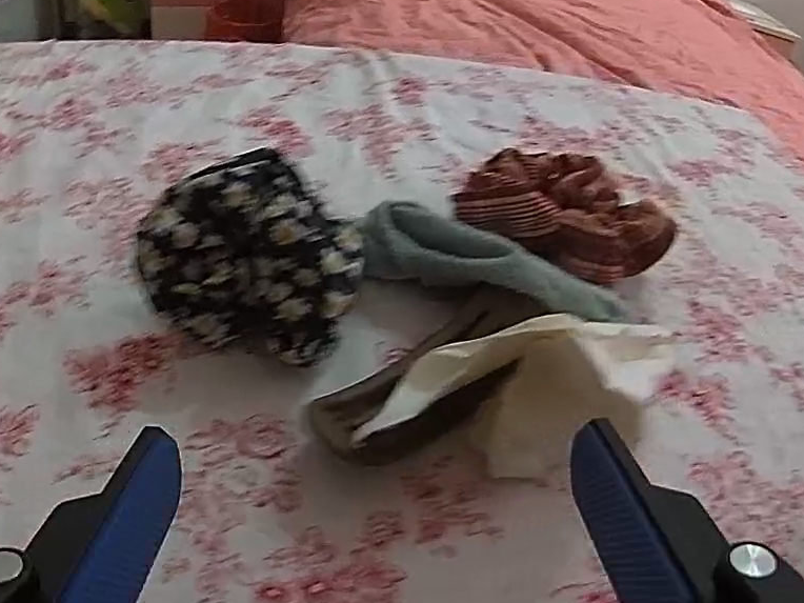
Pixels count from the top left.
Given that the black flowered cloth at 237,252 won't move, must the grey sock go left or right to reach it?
left
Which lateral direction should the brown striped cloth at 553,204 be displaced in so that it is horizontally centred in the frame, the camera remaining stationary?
left
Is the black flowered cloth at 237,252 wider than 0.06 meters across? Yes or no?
yes
